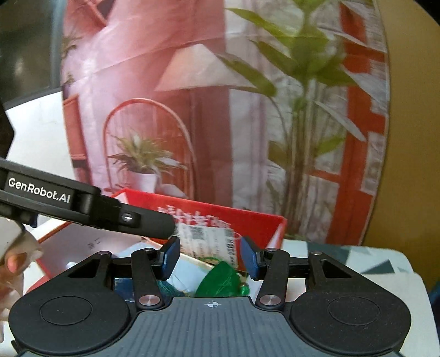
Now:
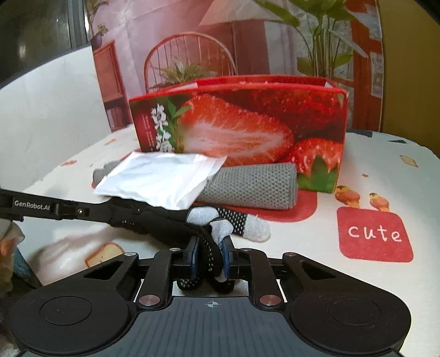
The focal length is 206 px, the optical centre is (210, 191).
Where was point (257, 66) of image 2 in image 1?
[217, 152]
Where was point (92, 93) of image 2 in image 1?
[64, 143]
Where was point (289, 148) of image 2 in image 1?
out of view
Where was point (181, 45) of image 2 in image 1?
[136, 114]
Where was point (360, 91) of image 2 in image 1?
[347, 187]
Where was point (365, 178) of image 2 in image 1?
out of view
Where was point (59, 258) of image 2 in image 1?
out of view
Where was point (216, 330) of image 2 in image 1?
on the gripper
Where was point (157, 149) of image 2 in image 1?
hidden
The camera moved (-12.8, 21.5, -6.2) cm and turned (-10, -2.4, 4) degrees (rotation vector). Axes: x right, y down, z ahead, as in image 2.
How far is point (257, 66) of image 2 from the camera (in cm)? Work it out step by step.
In image 1: (217, 152)
Lens distortion: too large to triangulate
Depth by eye ≈ 59.0 cm
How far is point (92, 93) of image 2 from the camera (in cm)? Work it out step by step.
In image 1: (64, 143)
Lens distortion: too large to triangulate
Depth by eye ≈ 102.0 cm
